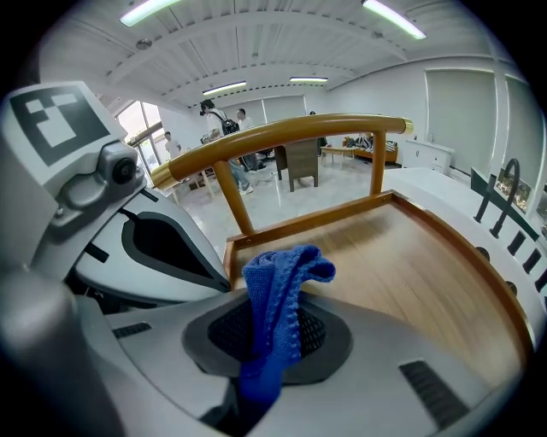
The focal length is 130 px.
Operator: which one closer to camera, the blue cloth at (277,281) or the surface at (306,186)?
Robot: It's the blue cloth at (277,281).
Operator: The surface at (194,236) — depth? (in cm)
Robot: I'd say 10.3 centimeters.
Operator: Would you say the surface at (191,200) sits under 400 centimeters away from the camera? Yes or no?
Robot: yes
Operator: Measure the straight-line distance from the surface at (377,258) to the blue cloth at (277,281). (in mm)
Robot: About 118 millimeters, straight-line.
